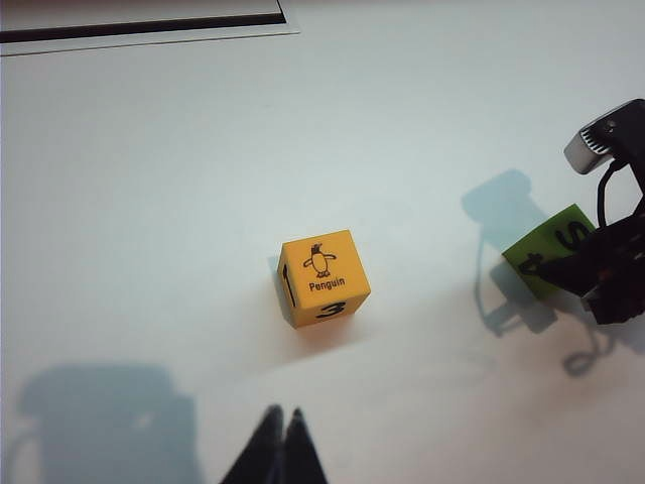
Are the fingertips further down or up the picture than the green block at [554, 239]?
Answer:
down
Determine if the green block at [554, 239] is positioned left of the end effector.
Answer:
no
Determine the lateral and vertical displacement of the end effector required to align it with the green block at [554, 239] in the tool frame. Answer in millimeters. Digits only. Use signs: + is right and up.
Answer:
[186, -97]
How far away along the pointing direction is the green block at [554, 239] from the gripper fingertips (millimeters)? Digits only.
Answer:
261
